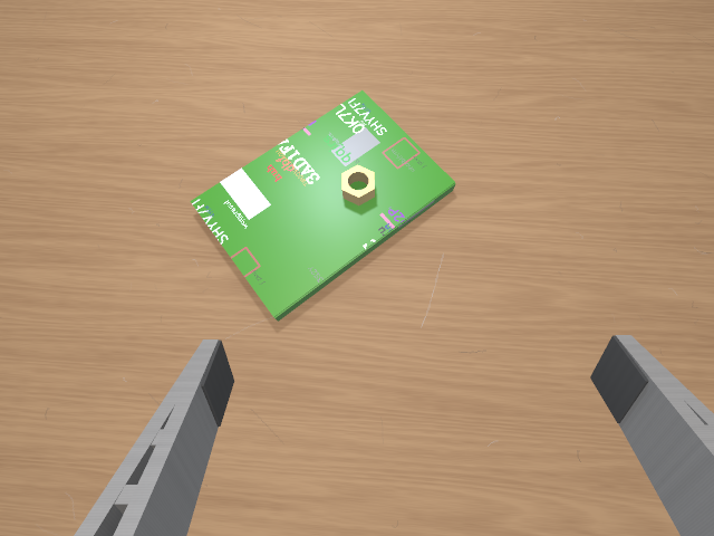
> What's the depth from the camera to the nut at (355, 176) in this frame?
In camera coordinates, the nut at (355, 176) has a depth of 12.2 inches.
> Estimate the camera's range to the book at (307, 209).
The picture puts the book at (307, 209) at a depth of 12.1 inches.
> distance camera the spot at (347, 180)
The z-distance from the camera to the spot at (347, 180) is 11.8 inches.
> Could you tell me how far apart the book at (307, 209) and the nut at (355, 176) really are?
As the crow flies, the book at (307, 209) to the nut at (355, 176) is 1.8 inches.
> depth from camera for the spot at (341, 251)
From the viewpoint of this photo, the spot at (341, 251) is 11.7 inches away.
